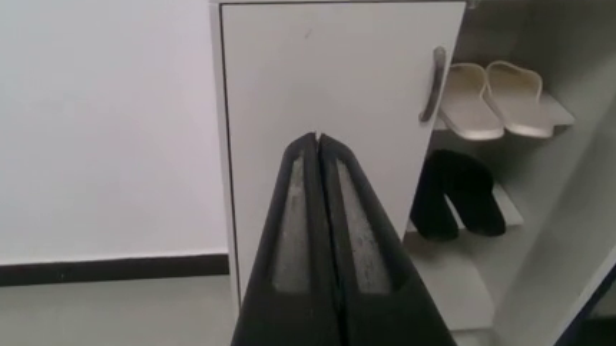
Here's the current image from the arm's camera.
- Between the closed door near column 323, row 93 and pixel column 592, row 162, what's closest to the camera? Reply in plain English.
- Between the closed door near column 323, row 93 and pixel column 592, row 162, the one that comes first in depth is the closed door near column 323, row 93.
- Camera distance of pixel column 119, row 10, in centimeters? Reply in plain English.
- The distance from the camera to pixel column 119, row 10 is 65 centimeters.
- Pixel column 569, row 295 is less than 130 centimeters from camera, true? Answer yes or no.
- Yes
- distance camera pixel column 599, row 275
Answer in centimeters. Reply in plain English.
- The distance between the lens and pixel column 599, row 275 is 62 centimeters.
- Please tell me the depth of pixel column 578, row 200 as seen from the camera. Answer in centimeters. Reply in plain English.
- Along the camera's viewing axis, pixel column 578, row 200 is 65 centimeters out.
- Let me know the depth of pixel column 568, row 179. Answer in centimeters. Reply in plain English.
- The distance between the lens and pixel column 568, row 179 is 66 centimeters.
